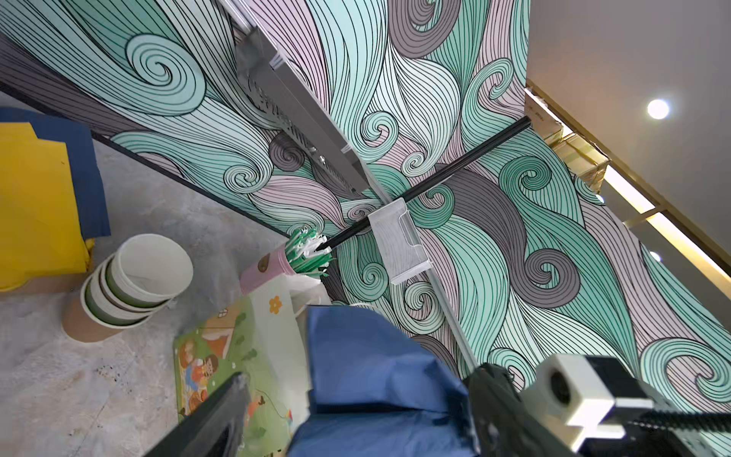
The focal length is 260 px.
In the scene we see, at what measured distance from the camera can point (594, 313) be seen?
0.69 meters

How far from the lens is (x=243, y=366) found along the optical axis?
0.39 meters

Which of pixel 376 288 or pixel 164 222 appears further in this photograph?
pixel 376 288

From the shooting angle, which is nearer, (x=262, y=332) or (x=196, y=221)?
(x=262, y=332)

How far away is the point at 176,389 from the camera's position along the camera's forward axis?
0.44 m

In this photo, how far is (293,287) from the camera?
471mm

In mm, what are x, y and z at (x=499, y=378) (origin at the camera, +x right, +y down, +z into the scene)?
(126, 121, 230)

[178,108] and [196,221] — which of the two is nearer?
[178,108]

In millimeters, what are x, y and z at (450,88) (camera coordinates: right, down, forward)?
(261, -397, 741)

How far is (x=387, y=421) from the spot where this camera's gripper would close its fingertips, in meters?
0.10

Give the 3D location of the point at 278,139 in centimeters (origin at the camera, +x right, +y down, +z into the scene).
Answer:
(-22.6, -24.8, 70.7)

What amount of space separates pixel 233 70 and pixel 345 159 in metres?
0.29

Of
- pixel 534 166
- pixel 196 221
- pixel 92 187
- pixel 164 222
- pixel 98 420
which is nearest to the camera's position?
pixel 98 420

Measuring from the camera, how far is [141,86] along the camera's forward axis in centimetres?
51.8

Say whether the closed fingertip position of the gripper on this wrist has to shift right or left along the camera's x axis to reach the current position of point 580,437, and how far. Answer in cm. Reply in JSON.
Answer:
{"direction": "right", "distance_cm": 13.9}

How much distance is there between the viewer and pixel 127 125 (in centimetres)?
56.0

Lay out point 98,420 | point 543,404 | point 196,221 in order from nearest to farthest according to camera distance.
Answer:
1. point 543,404
2. point 98,420
3. point 196,221

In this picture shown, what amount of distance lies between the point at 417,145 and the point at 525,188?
0.39 m

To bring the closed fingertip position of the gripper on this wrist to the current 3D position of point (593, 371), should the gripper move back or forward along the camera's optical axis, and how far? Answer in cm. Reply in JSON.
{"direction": "forward", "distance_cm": 7.0}

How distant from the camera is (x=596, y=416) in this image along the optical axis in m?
0.15

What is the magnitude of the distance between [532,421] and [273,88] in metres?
0.51

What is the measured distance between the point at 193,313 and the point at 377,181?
2.212ft

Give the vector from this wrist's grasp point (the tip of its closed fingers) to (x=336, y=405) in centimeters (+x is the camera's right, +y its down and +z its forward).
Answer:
(-1.5, 5.5, 7.7)

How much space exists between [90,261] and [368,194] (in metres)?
0.78

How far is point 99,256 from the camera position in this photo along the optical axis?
43.3 centimetres

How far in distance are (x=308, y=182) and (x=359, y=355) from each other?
0.75 metres

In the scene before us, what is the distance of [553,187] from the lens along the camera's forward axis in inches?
32.84
